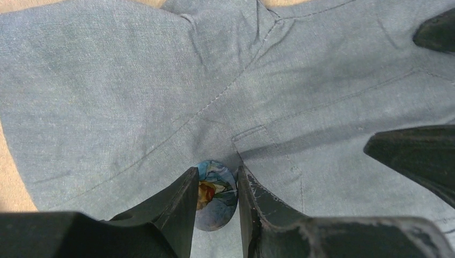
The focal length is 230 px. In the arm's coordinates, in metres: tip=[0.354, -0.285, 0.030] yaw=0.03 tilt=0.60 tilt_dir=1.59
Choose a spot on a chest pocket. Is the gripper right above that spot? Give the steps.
Chest pocket: pixel (302, 155)
Where the gripper would land: (218, 170)
Error right in the picture ≈ 0.055 m
Error up in the picture ≈ 0.008 m
Picture right, in the arm's axes = (cos(yaw), sin(yaw)) = (cos(0.03), sin(0.03)) = (1.000, 0.030)
Picture up, in the arm's axes = (-sin(yaw), cos(yaw)) = (-0.030, 1.000)
Move = error right × picture right + error up × picture up = 0.055 × (1.000, 0.030) + 0.008 × (-0.030, 1.000) = (0.055, 0.010) m
Target = tip + move = (0.354, -0.285) + (0.055, 0.010) = (0.409, -0.275) m
Length of the move = √(0.055² + 0.010²) = 0.056 m
Lined up (within 0.02 m)? 0.056 ≥ 0.02, so no
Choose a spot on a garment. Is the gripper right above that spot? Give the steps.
Garment: pixel (147, 90)
Where the gripper would land: (218, 170)
Error right in the picture ≈ -0.037 m
Error up in the picture ≈ 0.051 m
Picture right, in the arm's axes = (cos(yaw), sin(yaw)) = (cos(0.03), sin(0.03)) = (1.000, 0.030)
Picture up, in the arm's axes = (-sin(yaw), cos(yaw)) = (-0.030, 1.000)
Move = error right × picture right + error up × picture up = -0.037 × (1.000, 0.030) + 0.051 × (-0.030, 1.000) = (-0.039, 0.050) m
Target = tip + move = (0.354, -0.285) + (-0.039, 0.050) = (0.315, -0.235) m
Length of the move = √((-0.039)² + 0.050²) = 0.063 m
Lined up (within 0.02 m)? 0.063 ≥ 0.02, so no
